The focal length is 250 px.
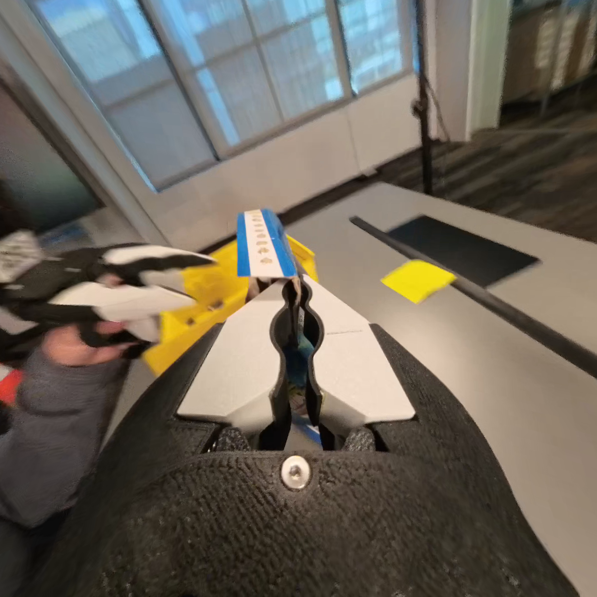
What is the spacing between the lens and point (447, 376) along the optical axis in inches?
10.99

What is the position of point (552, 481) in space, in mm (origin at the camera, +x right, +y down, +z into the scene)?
(196, 141, 193)

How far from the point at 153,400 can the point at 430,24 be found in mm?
3781

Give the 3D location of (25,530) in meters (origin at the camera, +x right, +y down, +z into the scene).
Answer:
(-0.301, 0.256, 0.276)

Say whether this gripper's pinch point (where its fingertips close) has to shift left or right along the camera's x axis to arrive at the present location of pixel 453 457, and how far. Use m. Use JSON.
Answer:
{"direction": "right", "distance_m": 0.035}

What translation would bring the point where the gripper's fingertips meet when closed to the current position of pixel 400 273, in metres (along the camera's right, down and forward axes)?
(0.175, -0.029, 0.275)

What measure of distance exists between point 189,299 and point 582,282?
441mm

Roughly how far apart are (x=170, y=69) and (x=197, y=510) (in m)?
3.069

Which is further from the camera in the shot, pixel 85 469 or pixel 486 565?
pixel 85 469

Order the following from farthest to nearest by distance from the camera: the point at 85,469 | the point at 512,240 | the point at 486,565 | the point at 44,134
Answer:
the point at 44,134 > the point at 512,240 > the point at 85,469 > the point at 486,565

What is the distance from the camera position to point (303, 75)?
240.9 cm

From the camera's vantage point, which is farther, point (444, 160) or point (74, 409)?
point (444, 160)

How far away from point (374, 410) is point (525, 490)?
236 millimetres

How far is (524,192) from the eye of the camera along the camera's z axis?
1615 millimetres

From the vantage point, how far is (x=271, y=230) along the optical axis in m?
0.145

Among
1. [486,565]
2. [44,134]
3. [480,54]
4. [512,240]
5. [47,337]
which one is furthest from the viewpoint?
[480,54]

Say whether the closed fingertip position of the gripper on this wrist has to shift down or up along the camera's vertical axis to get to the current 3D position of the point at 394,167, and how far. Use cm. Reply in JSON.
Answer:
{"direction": "up", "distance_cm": 145.4}

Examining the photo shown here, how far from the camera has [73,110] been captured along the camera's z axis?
2052 mm

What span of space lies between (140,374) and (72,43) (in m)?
2.902

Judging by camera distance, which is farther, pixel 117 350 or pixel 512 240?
pixel 512 240

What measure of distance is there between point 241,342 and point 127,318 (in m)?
0.144

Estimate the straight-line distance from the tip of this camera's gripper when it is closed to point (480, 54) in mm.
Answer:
3679

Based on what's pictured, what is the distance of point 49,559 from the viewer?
4.3 cm

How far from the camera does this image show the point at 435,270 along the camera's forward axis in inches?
15.91

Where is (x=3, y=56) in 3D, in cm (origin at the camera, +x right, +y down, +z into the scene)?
(-204.6, -168.2, 173.8)

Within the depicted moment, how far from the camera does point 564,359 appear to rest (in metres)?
0.251

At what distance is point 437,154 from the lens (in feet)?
8.839
